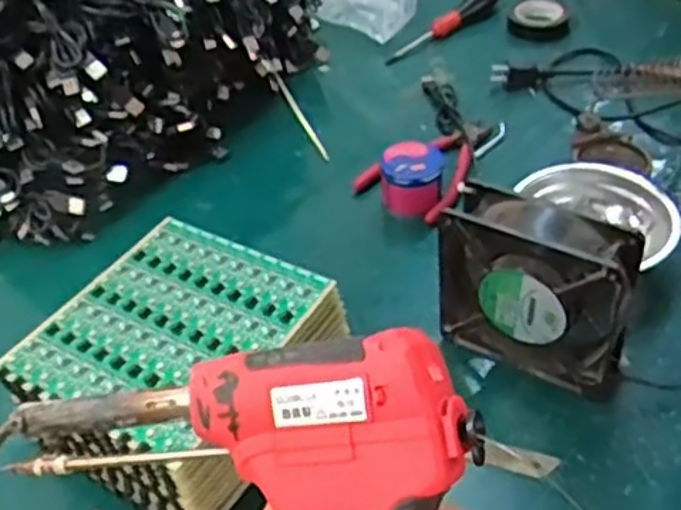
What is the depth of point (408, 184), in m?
0.65
